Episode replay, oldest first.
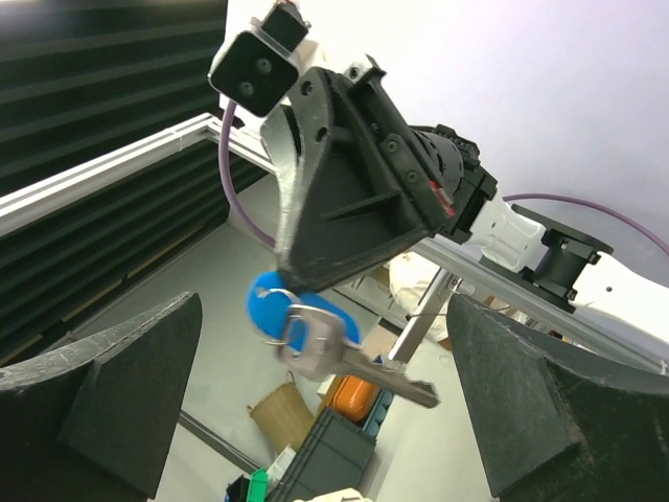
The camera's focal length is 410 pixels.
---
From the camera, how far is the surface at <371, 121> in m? 0.22 meters.
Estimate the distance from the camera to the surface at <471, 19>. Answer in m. 0.52 meters.
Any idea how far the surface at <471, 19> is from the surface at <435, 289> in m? 0.54 meters.
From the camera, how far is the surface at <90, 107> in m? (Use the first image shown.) 2.07 meters.
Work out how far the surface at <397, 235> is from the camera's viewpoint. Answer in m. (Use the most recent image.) 0.19 meters.
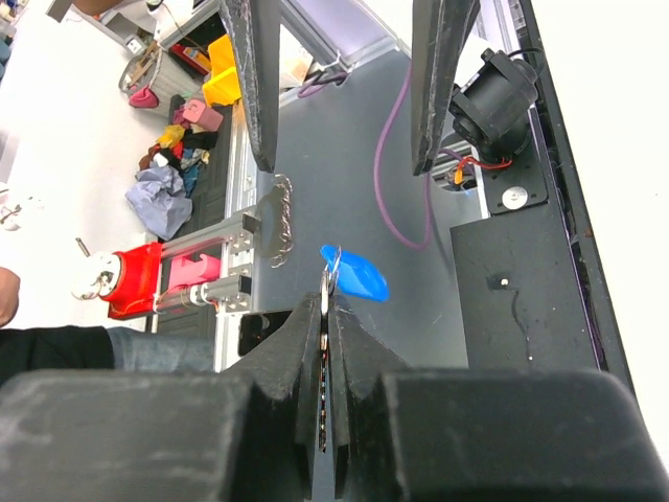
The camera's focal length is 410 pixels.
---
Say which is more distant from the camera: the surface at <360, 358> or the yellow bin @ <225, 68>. The yellow bin @ <225, 68>.
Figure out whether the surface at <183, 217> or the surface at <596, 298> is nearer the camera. The surface at <596, 298>.
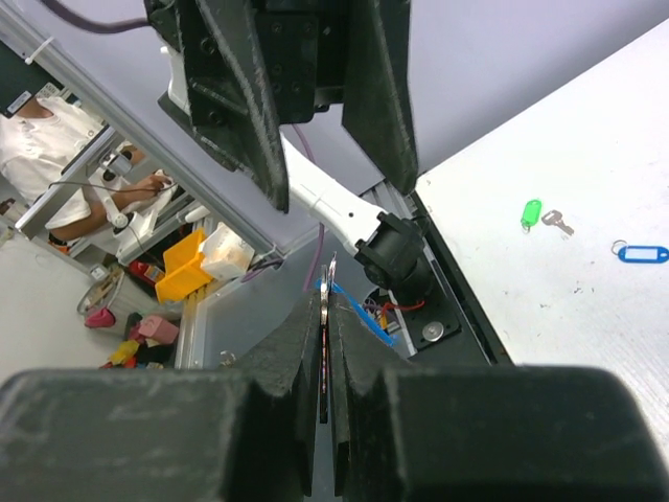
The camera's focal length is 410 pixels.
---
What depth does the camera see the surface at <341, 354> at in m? 0.09 meters.
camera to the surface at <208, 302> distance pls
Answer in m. 0.95 meters.
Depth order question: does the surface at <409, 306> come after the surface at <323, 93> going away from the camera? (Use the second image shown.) Nope.
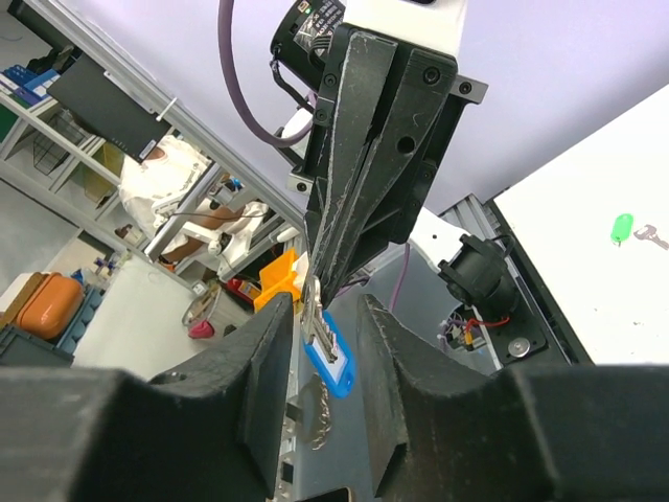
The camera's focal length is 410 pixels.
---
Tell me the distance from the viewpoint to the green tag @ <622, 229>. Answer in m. 0.58 meters.
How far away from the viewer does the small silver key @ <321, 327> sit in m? 0.16 meters.
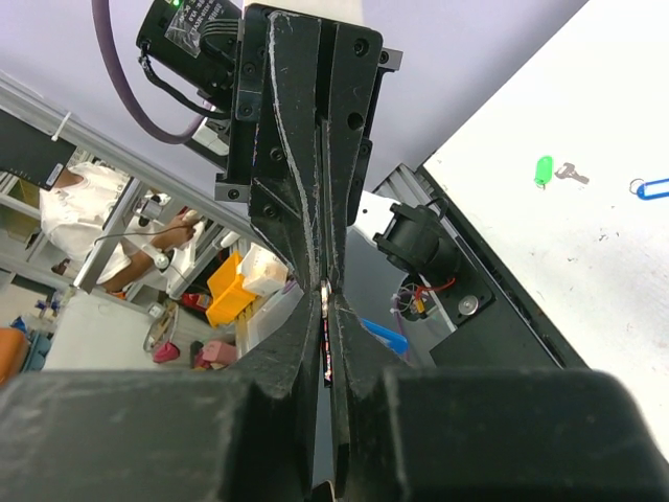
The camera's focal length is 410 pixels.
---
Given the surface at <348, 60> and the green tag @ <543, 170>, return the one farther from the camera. The green tag @ <543, 170>.
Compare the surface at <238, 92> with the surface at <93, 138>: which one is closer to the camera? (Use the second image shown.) The surface at <238, 92>.
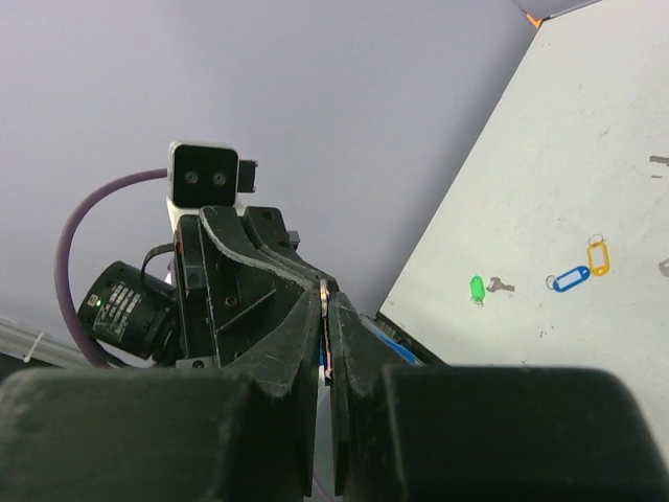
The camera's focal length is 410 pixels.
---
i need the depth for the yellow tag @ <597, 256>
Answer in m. 0.51 meters.
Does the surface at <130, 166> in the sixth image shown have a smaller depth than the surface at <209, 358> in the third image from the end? Nope.
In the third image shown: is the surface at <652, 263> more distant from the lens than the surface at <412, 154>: Yep.
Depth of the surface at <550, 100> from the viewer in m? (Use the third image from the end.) 0.73 meters.
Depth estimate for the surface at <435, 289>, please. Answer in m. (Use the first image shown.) 0.90 meters.
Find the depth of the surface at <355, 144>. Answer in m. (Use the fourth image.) 0.18 meters.
